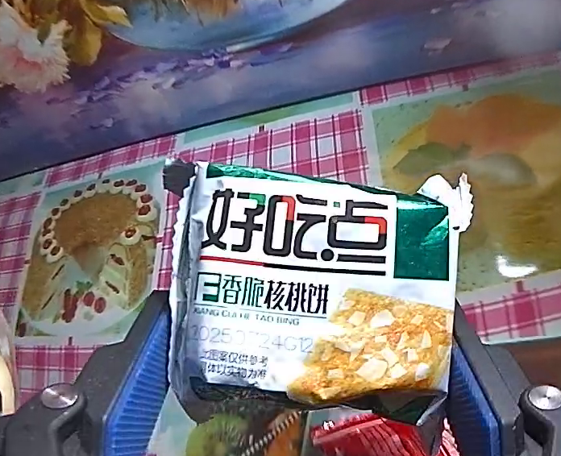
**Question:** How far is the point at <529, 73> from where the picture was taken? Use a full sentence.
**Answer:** The distance between the lens and the point at <529, 73> is 243 millimetres.

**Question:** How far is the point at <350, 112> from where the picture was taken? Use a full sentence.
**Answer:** The distance between the lens and the point at <350, 112> is 277 millimetres.

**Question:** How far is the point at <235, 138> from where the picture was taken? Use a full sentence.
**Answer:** The distance between the lens and the point at <235, 138> is 300 millimetres.

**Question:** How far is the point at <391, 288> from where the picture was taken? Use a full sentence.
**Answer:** The distance between the lens and the point at <391, 288> is 101 millimetres.

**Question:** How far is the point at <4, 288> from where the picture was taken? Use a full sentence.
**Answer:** The distance between the lens and the point at <4, 288> is 320 millimetres.

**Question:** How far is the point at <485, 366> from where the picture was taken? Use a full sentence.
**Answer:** The distance between the lens and the point at <485, 366> is 88 millimetres.

